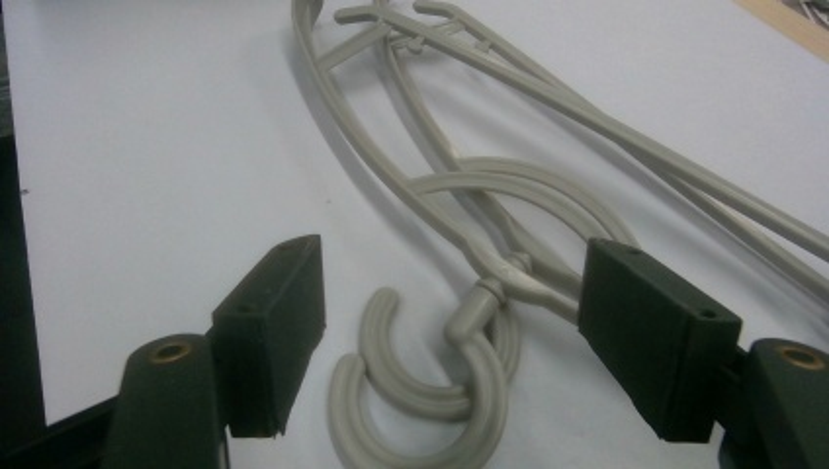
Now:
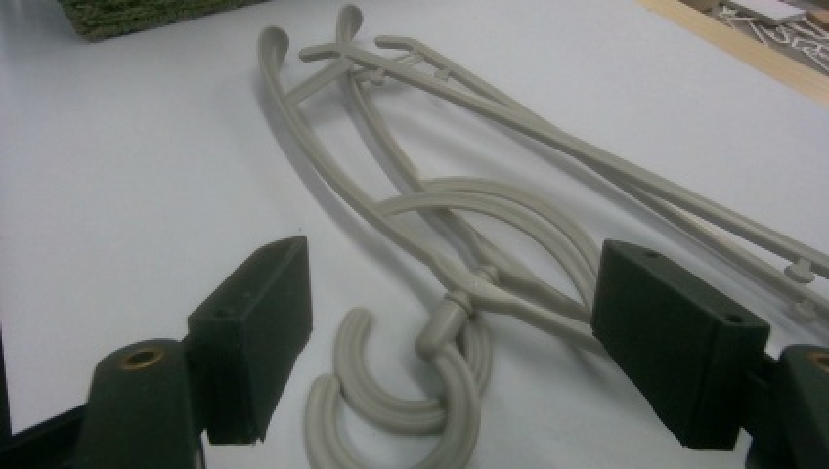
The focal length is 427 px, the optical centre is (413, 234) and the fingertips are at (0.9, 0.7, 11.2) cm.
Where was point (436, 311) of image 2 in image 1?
[467, 298]
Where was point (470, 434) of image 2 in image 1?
[496, 426]
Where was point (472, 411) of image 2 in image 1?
[498, 402]
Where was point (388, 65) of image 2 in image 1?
[426, 32]
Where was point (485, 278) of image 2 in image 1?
[518, 266]
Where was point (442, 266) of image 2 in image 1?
[475, 251]
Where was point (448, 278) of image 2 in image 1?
[481, 264]
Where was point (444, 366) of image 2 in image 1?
[472, 354]
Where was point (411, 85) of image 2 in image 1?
[449, 55]
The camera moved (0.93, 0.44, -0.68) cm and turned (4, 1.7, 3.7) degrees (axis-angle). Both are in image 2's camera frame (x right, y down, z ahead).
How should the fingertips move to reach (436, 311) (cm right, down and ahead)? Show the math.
In image 1: (467, 298)
Lens distortion: small
Corrected for the turn = (467, 298) rotated by (-4, -1.7, -3.7) degrees = (460, 325)
Shift in x = 460 - 436 = 24 px
Pixels from centre = 460 - 413 = 47 px
Depth = (focal length · move right - pixels from centre · move ahead) / shift = (427 · 0.93 - 47 · (-0.68)) / 24 = (397.11 - (-31.96)) / 24 = 429.07 / 24 = 17.9 cm
Right of the camera = (x - centre x) · depth / focal length = (436 - 413) · 17.9 / 427 = 1.0 cm
Down from the camera = (y - centre y) · depth / focal length = (311 - 234) · 17.9 / 427 = 3.2 cm
From the fingertips = (right, down, depth) - fingertips = (1.0, 3.2, 17.9) - (0.9, 0.7, 11.2) = (0.1, 2.5, 6.7) cm
Would closing now pinch that exact spot? no
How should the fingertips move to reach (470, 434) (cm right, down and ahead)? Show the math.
In image 1: (496, 426)
Lens distortion: small
Corrected for the turn = (496, 426) rotated by (-4, -1.7, -3.7) degrees = (499, 456)
Shift in x = 499 - 470 = 29 px
Pixels from centre = 499 - 413 = 86 px
Depth = (focal length · move right - pixels from centre · move ahead) / shift = (427 · 0.93 - 86 · (-0.68)) / 29 = (397.11 - (-58.48)) / 29 = 455.59 / 29 = 15.7 cm
Right of the camera = (x - centre x) · depth / focal length = (470 - 413) · 15.7 / 427 = 2.1 cm
Down from the camera = (y - centre y) · depth / focal length = (434 - 234) · 15.7 / 427 = 7.4 cm
From the fingertips = (right, down, depth) - fingertips = (2.1, 7.4, 15.7) - (0.9, 0.7, 11.2) = (1.2, 6.7, 4.5) cm
Would closing now pinch that exact spot? no
